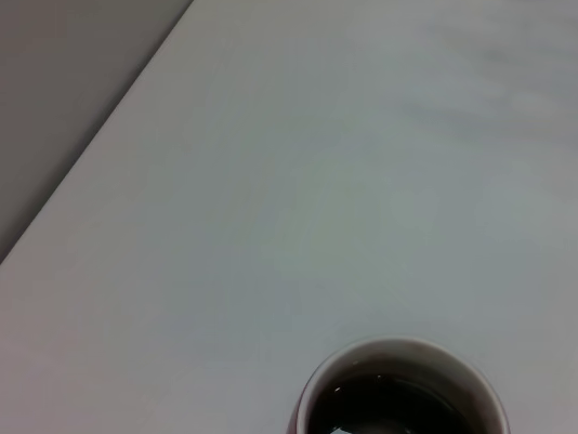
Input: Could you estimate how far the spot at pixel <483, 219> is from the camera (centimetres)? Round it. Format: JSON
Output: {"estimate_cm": 41}
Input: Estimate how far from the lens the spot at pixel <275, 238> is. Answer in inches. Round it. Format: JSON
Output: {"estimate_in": 16}
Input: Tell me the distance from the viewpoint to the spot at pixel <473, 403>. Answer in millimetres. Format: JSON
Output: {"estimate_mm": 265}
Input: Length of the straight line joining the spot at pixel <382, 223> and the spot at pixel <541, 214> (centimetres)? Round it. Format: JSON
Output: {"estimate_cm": 10}
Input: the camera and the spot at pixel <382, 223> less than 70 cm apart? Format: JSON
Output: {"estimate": true}
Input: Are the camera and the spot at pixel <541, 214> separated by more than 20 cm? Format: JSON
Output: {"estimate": true}
